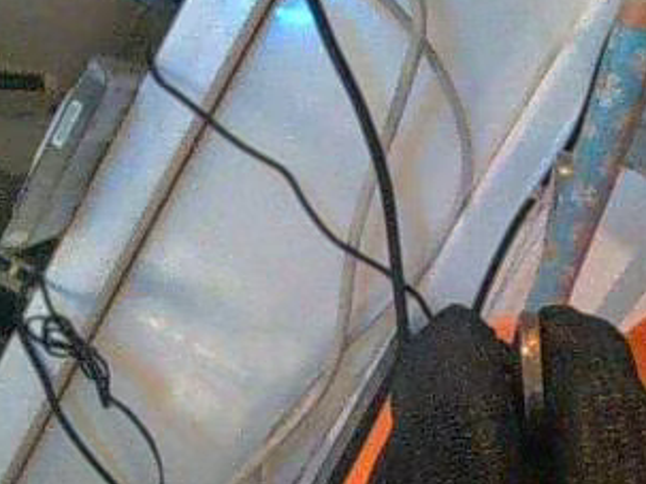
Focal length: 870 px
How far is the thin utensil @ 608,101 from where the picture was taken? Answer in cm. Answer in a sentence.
Looking through the camera, the thin utensil @ 608,101 is about 11.1 cm away.
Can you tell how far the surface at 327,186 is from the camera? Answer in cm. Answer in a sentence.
In camera coordinates, the surface at 327,186 has a depth of 52.8 cm.
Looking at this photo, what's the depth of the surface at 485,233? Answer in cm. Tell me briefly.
The depth of the surface at 485,233 is 52.4 cm.
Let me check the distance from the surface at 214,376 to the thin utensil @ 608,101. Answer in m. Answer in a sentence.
The segment joining the surface at 214,376 and the thin utensil @ 608,101 has a length of 0.474 m.
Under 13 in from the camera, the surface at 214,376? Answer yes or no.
no
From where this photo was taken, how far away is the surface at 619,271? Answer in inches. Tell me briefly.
The surface at 619,271 is at a depth of 13.2 in.
